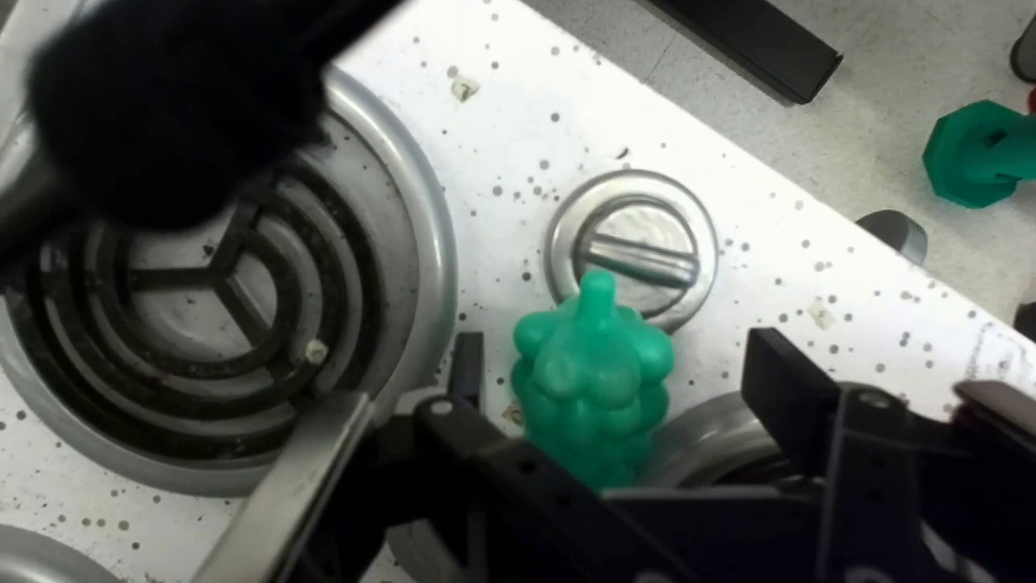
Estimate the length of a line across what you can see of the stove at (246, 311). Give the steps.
Actual size ≈ 13.0 cm
Endpoints: (53, 429), (441, 193)
Size in pixels = √((441 - 53)² + (429 - 193)²) = 454 px
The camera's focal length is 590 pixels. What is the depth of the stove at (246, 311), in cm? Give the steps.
Distance from the camera = focal length · actual size / size in pixels = 590 · 13.0 / 454 = 16.9 cm
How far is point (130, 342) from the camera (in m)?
0.164
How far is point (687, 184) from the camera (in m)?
0.184
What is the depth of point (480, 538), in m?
0.101
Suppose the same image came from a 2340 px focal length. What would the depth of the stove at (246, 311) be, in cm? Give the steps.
Distance from the camera = focal length · actual size / size in pixels = 2340 · 13.0 / 454 = 67.0 cm
